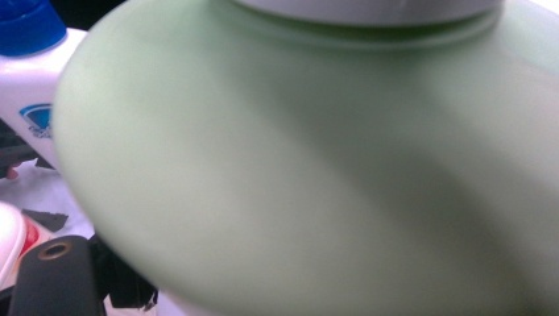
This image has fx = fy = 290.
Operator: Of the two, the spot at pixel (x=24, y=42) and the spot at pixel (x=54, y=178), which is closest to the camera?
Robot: The spot at pixel (x=24, y=42) and the spot at pixel (x=54, y=178) differ in depth, and the closer of them is the spot at pixel (x=24, y=42).
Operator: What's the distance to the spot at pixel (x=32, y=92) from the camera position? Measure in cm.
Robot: The spot at pixel (x=32, y=92) sits 16.0 cm from the camera.
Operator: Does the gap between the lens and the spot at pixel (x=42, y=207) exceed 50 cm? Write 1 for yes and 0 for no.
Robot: 0
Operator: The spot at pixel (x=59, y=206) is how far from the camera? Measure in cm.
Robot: Along the camera's viewing axis, the spot at pixel (x=59, y=206) is 33.6 cm out.
